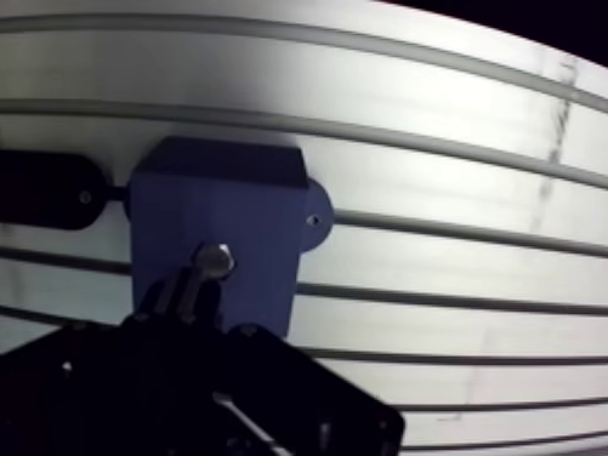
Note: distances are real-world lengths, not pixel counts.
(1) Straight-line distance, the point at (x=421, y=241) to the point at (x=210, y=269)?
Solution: 14cm.
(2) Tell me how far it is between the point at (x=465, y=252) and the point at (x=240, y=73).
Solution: 17cm.
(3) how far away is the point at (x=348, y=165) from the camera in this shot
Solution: 26cm.
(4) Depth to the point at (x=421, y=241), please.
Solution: 28cm.
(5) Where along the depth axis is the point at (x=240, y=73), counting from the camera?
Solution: 23cm.
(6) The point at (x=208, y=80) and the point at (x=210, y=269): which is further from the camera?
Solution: The point at (x=208, y=80).
